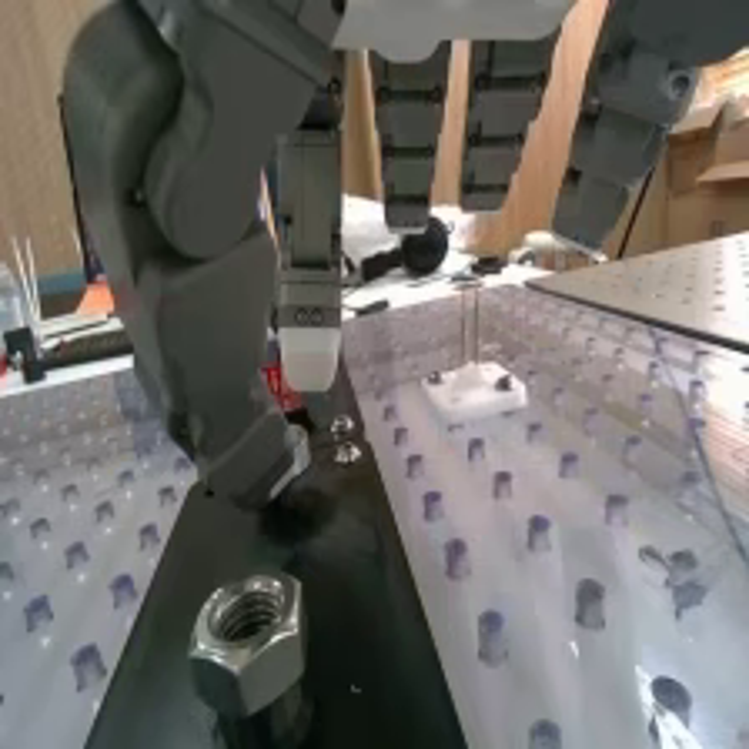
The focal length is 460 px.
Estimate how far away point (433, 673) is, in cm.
8.7
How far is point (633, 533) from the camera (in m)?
0.12
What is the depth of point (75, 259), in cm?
242.4
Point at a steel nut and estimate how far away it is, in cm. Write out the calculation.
Pixel: (249, 647)
Edges: (192, 645), (302, 645)
Apparent size = 302 − 192 = 110 px
True size ≈ 1.8 cm
Depth = focal length × true size / apparent size = 460 × 1.8 / 110 = 7.5 cm
